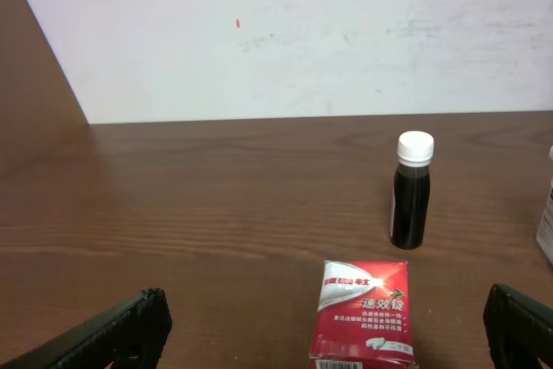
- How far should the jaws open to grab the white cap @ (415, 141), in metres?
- 0.028 metres
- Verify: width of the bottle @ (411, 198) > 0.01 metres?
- yes
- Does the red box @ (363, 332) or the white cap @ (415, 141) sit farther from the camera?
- the white cap
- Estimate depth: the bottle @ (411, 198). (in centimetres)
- 29.8 centimetres
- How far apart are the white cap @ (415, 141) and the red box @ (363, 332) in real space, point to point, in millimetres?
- 155 millimetres
